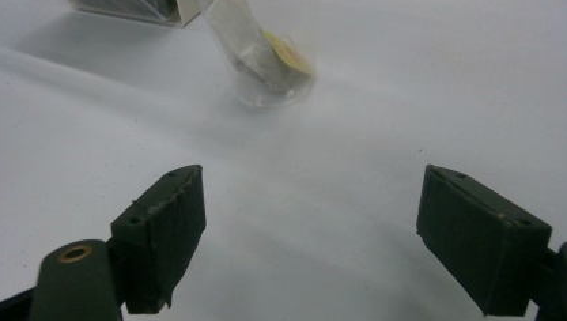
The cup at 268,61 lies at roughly 14.6 cm from the camera.
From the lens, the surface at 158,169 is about 15.0 cm away.
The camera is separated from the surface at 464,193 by 7.4 cm.
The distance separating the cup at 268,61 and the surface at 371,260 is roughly 10.2 cm.
